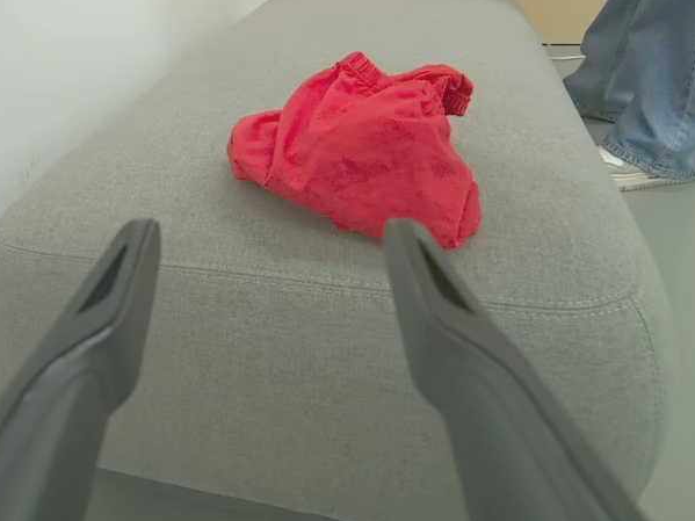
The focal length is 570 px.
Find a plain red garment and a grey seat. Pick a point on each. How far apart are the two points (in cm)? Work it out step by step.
Plain red garment: pixel (353, 152), depth ≈ 38.9 cm
Grey seat: pixel (275, 417), depth ≈ 43.3 cm
Offset in the image plane ≈ 20.8 cm
Depth offset = 43.3 - 38.9 = 4.4 cm
Distance = sqrt(offset in the image plane^2 + depth offset^2) = sqrt(20.8^2 + 4.4^2) = 21.3 cm
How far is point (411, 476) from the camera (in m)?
0.43
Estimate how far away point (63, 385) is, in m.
0.07
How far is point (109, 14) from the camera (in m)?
1.04
